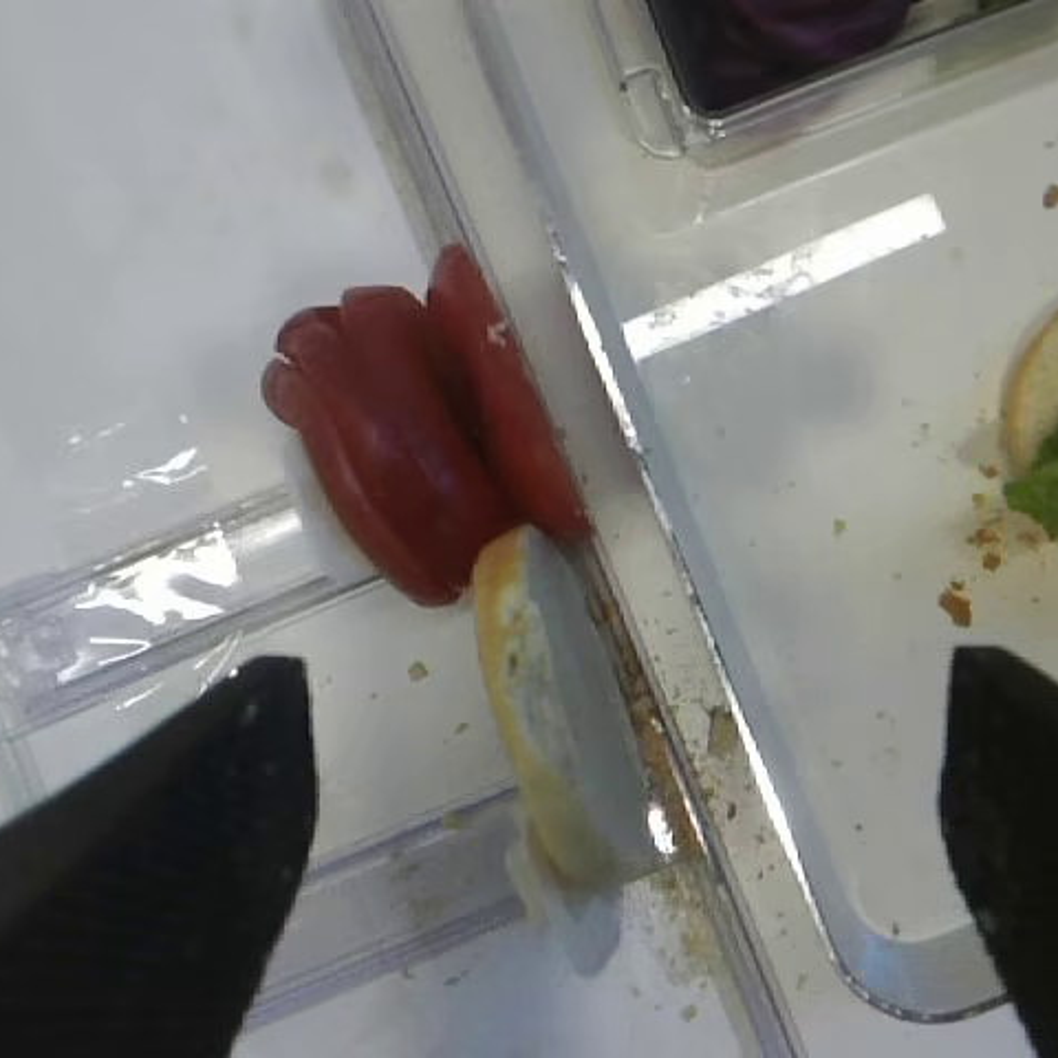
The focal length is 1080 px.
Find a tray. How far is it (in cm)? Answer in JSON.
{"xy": [812, 309], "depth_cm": 30.8}
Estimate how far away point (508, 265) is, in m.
0.31
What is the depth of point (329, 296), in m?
0.31
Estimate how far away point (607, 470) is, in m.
0.31
